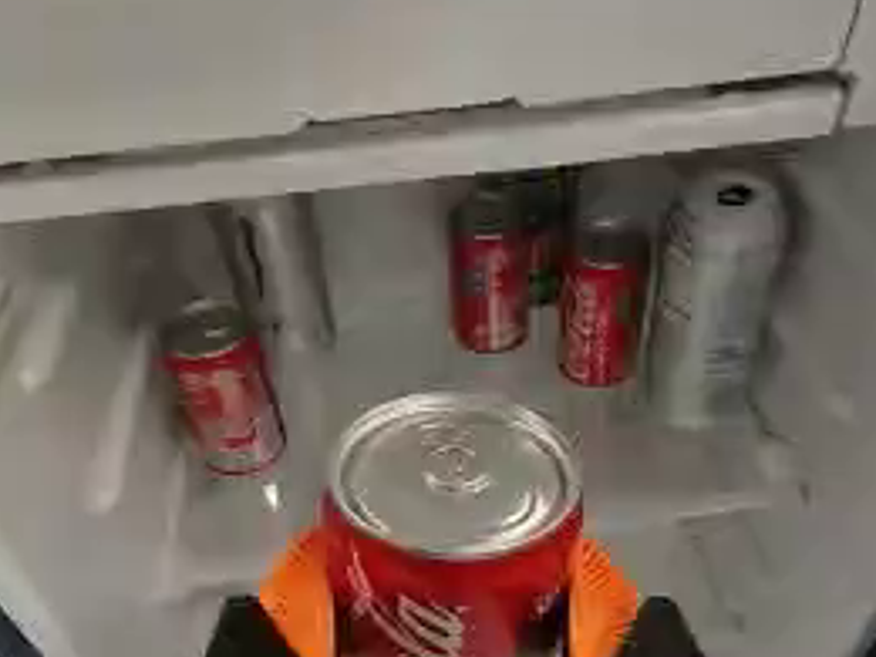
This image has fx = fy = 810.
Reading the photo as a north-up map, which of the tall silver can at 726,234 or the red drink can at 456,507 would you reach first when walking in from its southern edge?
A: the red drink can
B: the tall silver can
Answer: A: the red drink can
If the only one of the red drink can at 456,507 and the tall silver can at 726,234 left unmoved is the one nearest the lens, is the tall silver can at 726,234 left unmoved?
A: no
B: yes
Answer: A: no
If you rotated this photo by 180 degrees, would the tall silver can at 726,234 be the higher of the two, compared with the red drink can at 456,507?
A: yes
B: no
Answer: B: no
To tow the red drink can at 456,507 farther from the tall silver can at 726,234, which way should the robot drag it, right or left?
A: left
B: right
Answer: A: left
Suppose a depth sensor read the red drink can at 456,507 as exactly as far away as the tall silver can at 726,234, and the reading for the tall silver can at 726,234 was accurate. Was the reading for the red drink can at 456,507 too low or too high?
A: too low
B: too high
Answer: B: too high
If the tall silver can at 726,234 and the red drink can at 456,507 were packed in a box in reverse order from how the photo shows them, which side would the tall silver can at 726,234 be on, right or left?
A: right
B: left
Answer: B: left
